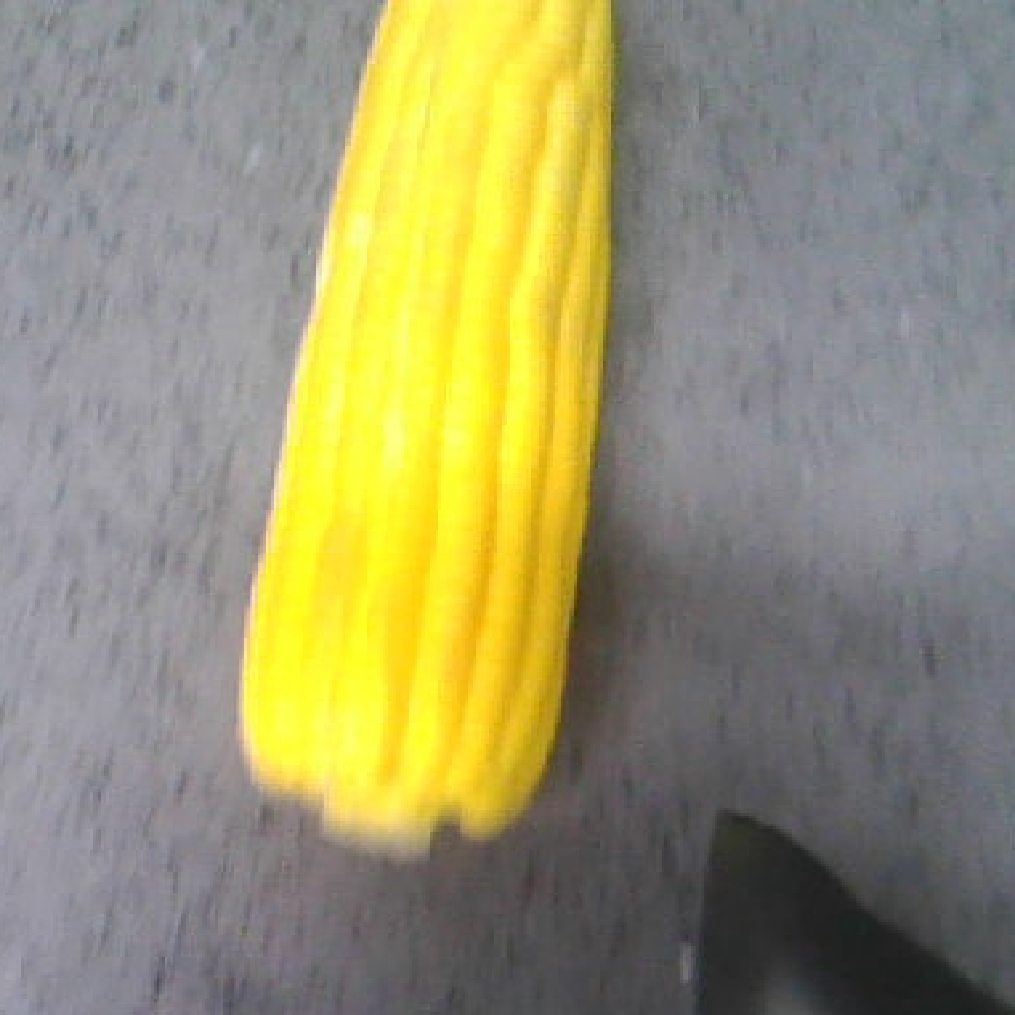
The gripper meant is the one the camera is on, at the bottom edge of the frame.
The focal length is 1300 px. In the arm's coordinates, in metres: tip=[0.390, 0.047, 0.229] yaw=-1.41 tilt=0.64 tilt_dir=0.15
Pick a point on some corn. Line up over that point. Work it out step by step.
Corn: at (447, 426)
Where the gripper would land: (343, 972)
Offset right in the picture ≈ 0.018 m
Offset up in the picture ≈ 0.081 m
Picture right, in the arm's axes = (cos(yaw), sin(yaw)) = (cos(-1.41), sin(-1.41)) = (0.160, -0.987)
Picture up, in the arm's axes = (-sin(yaw), cos(yaw)) = (0.987, 0.160)
Move = offset right * picture right + offset up * picture up = 0.018 * (0.160, -0.987) + 0.081 * (0.987, 0.160) = (0.083, -0.005) m
Target = tip + move = (0.390, 0.047) + (0.083, -0.005) = (0.473, 0.042) m
Length of the move = sqrt(0.083^2 + (-0.005)^2) = 0.083 m
Already lined up (within 0.02 m)? 0.083 >= 0.02, so no
